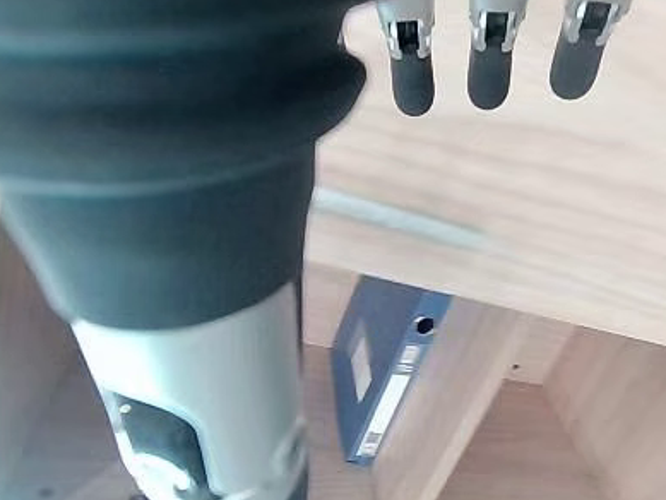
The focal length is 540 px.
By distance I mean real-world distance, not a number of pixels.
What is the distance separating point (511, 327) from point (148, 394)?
1.084ft

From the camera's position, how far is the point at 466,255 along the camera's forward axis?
318 millimetres

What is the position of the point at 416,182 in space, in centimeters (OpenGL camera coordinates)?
(4.7, 3.8, -29.7)

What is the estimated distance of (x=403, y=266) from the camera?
318mm

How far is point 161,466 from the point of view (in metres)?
0.076

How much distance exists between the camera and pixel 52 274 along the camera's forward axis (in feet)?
0.214

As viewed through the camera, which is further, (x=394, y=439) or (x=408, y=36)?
(x=394, y=439)

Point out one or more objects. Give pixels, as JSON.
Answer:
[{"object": "central divider", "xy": [440, 416]}]

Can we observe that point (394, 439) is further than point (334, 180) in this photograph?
Yes

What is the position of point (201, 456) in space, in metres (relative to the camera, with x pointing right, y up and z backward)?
(-0.018, -0.028, -0.075)

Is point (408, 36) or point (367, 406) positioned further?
point (367, 406)

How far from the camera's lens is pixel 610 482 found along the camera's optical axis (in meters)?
0.690

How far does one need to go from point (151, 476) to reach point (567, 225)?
11.50 inches

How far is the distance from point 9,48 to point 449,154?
0.861 feet

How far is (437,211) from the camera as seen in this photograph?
304 millimetres

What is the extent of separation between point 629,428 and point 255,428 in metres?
0.754

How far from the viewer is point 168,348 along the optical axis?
6.6 centimetres

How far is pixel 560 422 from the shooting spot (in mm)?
724
